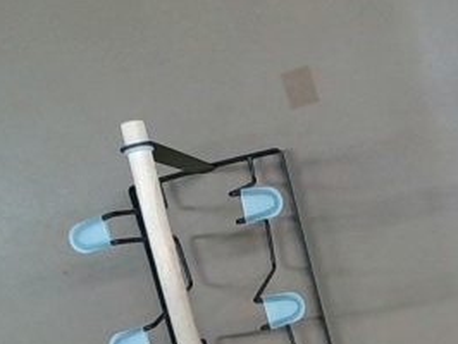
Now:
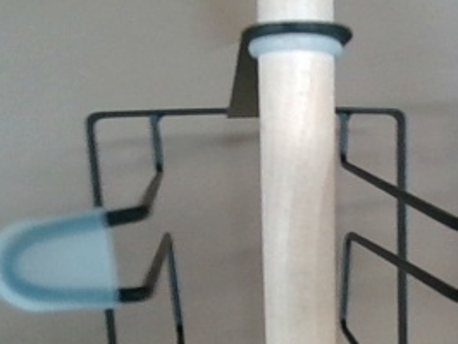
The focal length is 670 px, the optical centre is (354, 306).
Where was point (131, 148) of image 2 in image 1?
[240, 171]
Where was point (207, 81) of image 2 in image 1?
[289, 128]
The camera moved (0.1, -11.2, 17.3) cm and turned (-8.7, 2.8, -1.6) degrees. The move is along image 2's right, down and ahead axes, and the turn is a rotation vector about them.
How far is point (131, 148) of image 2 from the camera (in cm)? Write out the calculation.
Same point in image 1: (240, 171)
Lens distortion: small
Without the rotation = (240, 171) rotated by (8.7, -2.8, 1.6) degrees = (206, 55)
Shift in y = 55 - 148 = -93 px
Pixels from centre = 55 - 306 = -251 px
Depth = (focal length * move down - pixels from centre * move ahead) / shift = (670 * (-11.2) - (-251) * 17.3) / (-93) = (-7504 - (-4342.3)) / (-93) = -3161.7 / (-93) = 34.0 cm
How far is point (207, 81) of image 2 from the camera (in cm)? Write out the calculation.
Same point in image 1: (289, 128)
Lens distortion: small
Without the rotation = (289, 128) rotated by (8.7, -2.8, 1.6) degrees = (258, 10)
Shift in y = 10 - 81 = -71 px
Pixels from centre = 10 - 306 = -296 px
Depth = (focal length * move down - pixels from centre * move ahead) / shift = (670 * (-11.2) - (-296) * 17.3) / (-71) = (-7504 - (-5120.8)) / (-71) = -2383.2 / (-71) = 33.6 cm
